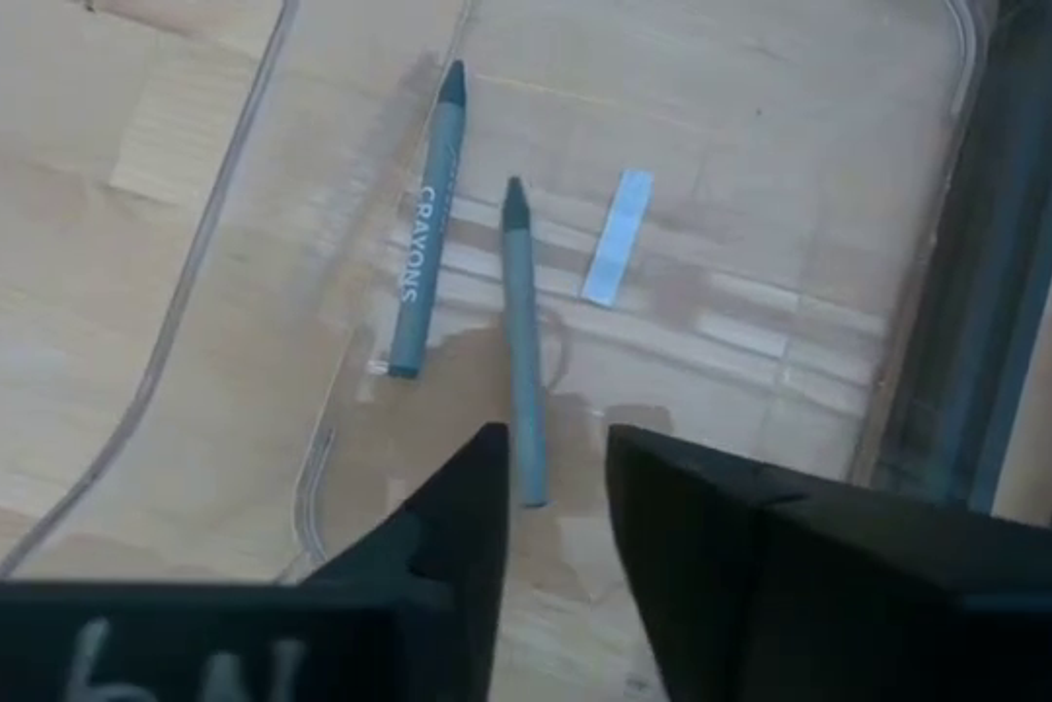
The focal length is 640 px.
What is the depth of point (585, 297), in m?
0.178
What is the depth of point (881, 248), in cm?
18.1
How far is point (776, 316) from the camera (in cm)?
17.9
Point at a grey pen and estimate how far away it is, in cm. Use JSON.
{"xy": [417, 279], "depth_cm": 17.6}
